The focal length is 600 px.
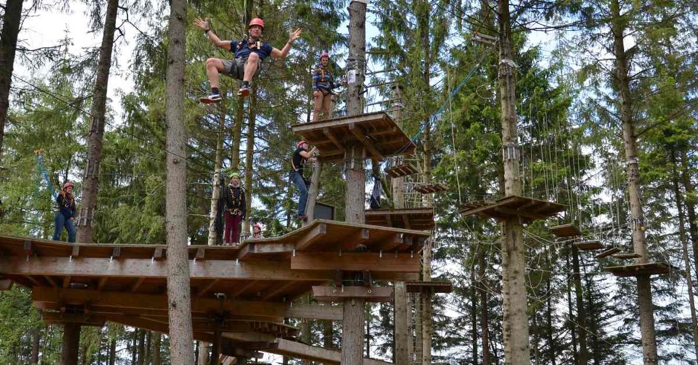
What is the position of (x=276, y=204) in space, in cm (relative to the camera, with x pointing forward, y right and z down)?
(2192, -267, 80)

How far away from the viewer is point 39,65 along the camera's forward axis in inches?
427

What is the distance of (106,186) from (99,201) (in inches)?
23.0

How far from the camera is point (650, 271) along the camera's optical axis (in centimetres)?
1324

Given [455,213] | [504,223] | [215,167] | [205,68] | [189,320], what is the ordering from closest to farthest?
[189,320], [504,223], [205,68], [215,167], [455,213]

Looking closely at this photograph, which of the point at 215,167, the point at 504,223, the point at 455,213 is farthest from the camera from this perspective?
the point at 455,213

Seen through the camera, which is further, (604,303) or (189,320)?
(604,303)

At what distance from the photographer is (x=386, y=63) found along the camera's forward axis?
16.2 m

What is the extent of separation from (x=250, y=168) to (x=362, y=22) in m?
5.71

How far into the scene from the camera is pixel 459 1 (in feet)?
41.9

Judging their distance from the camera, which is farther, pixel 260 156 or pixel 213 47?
pixel 260 156

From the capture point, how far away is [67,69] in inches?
487

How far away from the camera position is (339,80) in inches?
650

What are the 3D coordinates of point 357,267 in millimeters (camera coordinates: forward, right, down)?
(8602, 121, 1225)

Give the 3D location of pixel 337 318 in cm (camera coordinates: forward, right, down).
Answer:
(1054, -20, 240)

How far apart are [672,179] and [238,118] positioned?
15.9 meters

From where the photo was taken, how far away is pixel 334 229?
7781 mm

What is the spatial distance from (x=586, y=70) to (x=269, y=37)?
26.3 ft

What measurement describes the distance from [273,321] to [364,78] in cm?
545

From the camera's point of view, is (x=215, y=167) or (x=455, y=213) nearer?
(x=215, y=167)

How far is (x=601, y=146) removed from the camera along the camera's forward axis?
16.1 m

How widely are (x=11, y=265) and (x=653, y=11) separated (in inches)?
572

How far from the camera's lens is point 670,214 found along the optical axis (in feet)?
72.2
